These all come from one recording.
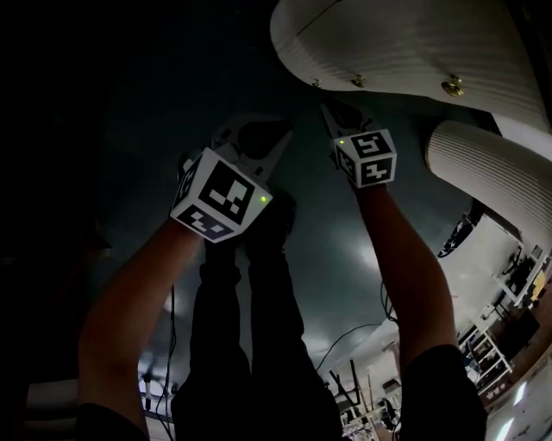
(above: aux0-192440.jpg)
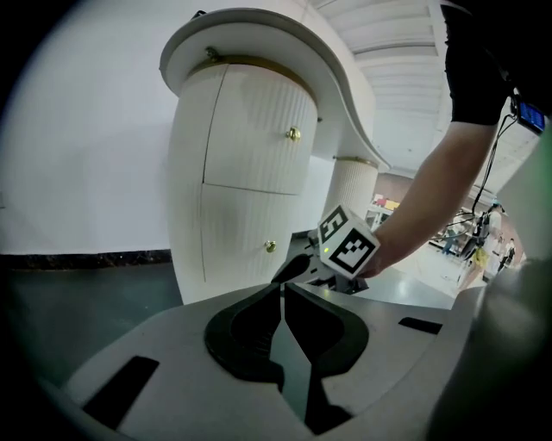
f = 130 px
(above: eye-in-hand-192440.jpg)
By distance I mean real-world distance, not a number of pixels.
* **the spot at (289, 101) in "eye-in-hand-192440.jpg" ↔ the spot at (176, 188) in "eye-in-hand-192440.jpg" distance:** 28.2 centimetres
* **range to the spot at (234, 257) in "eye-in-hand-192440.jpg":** 26.9 centimetres
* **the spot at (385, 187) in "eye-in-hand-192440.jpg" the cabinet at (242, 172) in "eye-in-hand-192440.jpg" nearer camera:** The cabinet at (242, 172) in "eye-in-hand-192440.jpg"
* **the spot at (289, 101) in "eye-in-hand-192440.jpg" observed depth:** 20.1 centimetres
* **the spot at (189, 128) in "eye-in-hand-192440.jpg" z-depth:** 18.2 centimetres
